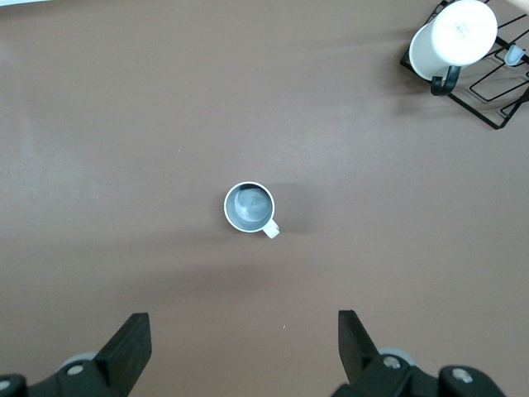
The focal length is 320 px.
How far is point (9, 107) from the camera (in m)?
0.620
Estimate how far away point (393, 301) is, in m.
0.615
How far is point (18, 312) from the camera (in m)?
0.641
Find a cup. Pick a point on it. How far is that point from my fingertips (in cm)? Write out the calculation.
Where the fingertips would meet: pixel (245, 316), depth ~ 16.4 cm
Cup: pixel (249, 202), depth ~ 61.2 cm
Ahead = object depth - fingertip depth = 61.2 - 16.4 = 44.8 cm
Right of the fingertips ~ -2.2 cm
Down from the fingertips ~ -5.5 cm
Total distance = sqrt(ahead**2 + right**2 + down**2) = sqrt(44.8**2 + (-2.2)**2 + (-5.5)**2) = 45.2 cm
